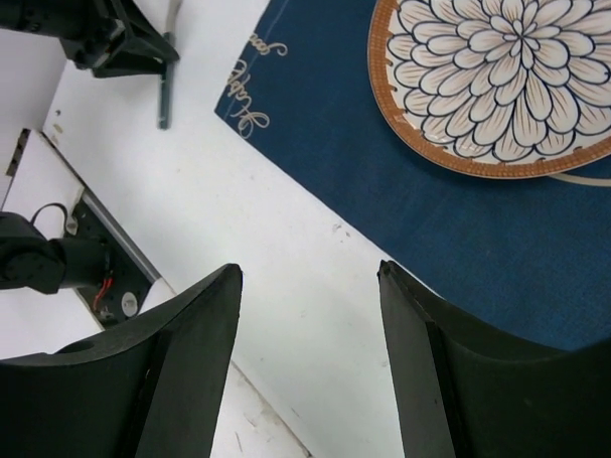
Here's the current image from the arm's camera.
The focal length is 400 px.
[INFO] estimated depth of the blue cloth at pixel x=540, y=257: 26.3cm
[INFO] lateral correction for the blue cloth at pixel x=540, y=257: right
